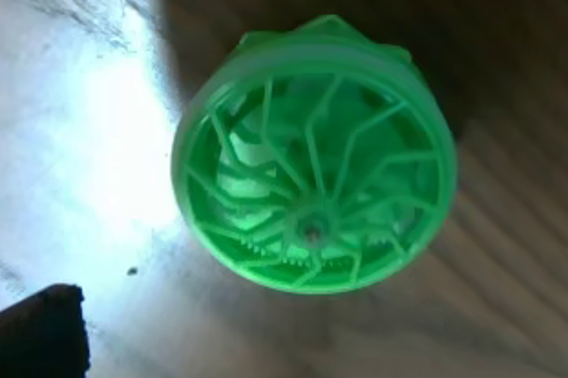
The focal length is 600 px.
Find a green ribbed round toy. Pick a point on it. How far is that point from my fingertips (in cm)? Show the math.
Where the fingertips would meet: at (354, 320), depth ≈ 9.5 cm
Green ribbed round toy: at (316, 157), depth ≈ 10.0 cm
Forward = object depth - fingertip depth = 10.0 - 9.5 = 0.5 cm
Right of the fingertips ≈ -0.6 cm
Down from the fingertips ≈ -2.6 cm
Straight-line distance = √(forward² + right² + down²) = √(0.5² + (-0.6)² + (-2.6)²) = 2.7 cm
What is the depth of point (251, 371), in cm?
15.9
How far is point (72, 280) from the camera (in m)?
0.14
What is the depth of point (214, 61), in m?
0.12
